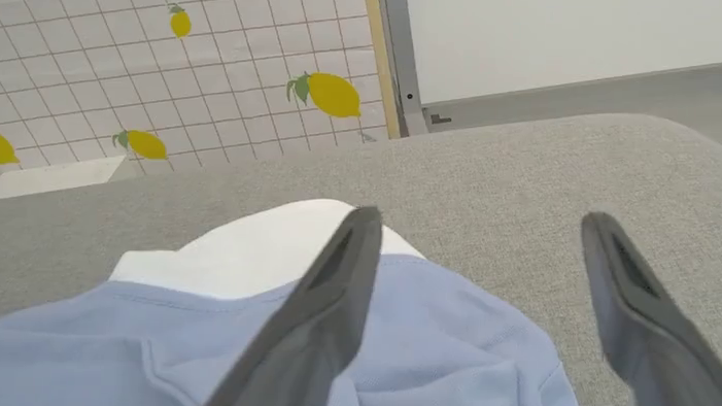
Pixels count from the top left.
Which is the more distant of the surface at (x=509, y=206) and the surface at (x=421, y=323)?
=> The surface at (x=509, y=206) is farther.
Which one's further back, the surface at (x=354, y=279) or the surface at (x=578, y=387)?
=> The surface at (x=578, y=387), I'd say.
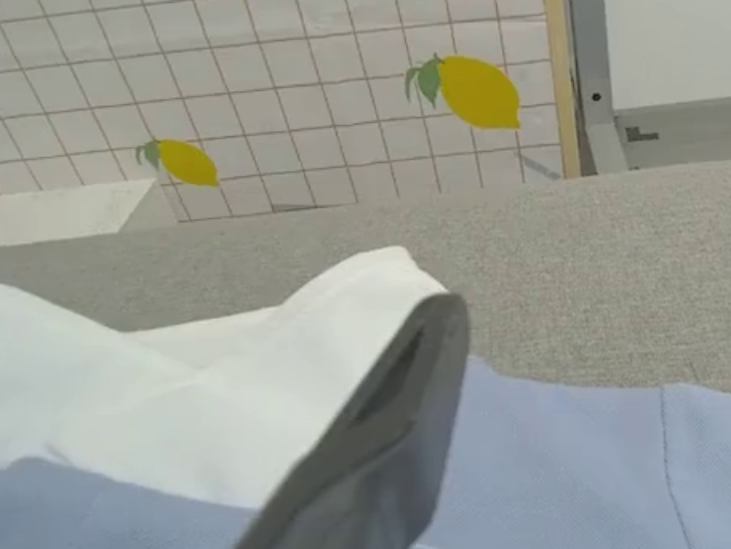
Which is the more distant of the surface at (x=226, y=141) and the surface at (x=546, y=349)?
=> The surface at (x=226, y=141) is farther.
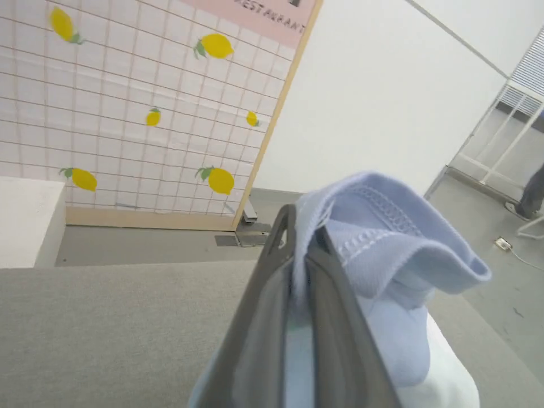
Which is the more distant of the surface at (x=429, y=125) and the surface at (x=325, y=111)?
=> The surface at (x=429, y=125) is farther.
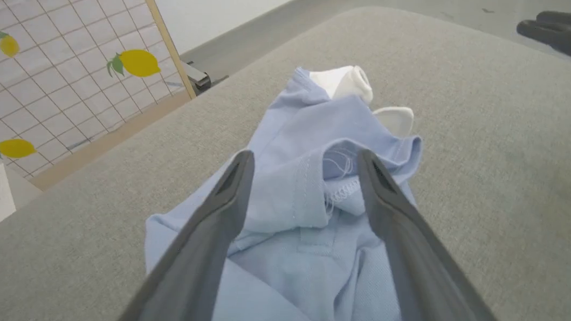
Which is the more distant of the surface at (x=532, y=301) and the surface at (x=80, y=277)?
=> The surface at (x=80, y=277) is farther.
